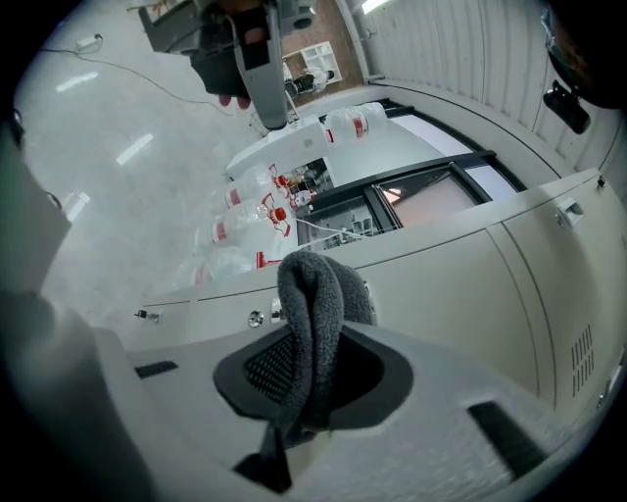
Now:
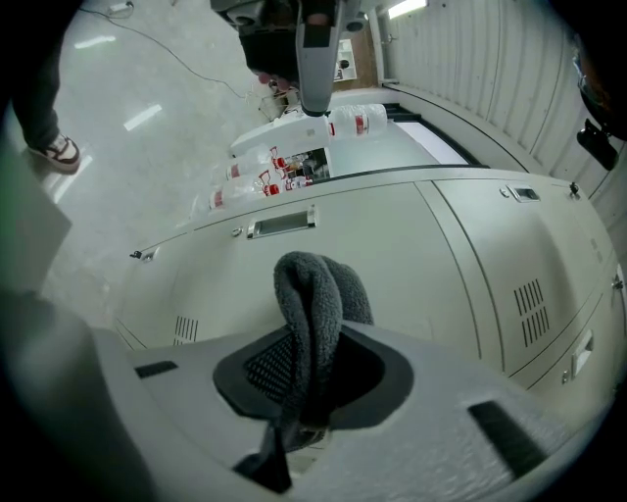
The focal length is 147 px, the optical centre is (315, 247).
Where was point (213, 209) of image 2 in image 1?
[216, 243]
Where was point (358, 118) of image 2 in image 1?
[355, 120]
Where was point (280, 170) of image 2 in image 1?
[283, 188]
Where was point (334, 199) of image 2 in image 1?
[394, 271]
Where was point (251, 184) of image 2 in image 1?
[254, 211]
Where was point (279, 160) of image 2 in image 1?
[280, 178]
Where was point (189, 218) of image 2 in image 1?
[193, 254]
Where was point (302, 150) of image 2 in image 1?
[301, 163]
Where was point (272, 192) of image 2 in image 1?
[279, 217]
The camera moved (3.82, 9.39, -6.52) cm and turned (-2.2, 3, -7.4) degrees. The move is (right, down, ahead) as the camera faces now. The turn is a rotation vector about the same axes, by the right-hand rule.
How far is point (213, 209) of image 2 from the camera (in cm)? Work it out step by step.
Match in image 1: (216, 243)
Lens distortion: too large to triangulate
Depth by eye ≈ 67.9 cm
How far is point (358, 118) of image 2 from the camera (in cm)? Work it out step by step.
Match in image 1: (355, 120)
Lens distortion: too large to triangulate
Depth by eye ≈ 89.4 cm
